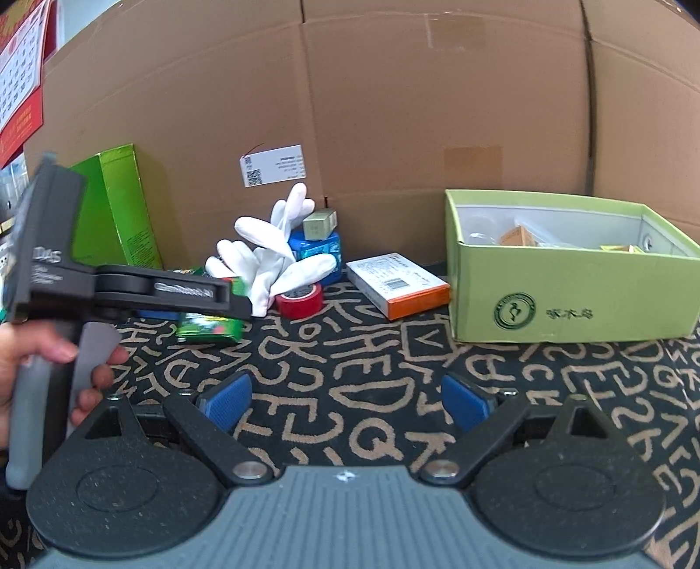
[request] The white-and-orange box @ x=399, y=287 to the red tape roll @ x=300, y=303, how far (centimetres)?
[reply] Approx. 9.6 centimetres.
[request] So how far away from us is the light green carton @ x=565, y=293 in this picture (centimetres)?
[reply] Approx. 20.9 centimetres.
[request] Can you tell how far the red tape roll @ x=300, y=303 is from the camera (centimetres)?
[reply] Approx. 30.9 centimetres.
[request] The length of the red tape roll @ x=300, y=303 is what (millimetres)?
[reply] Approx. 45 millimetres.
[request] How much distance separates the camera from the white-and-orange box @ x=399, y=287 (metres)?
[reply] Approx. 0.307 metres.
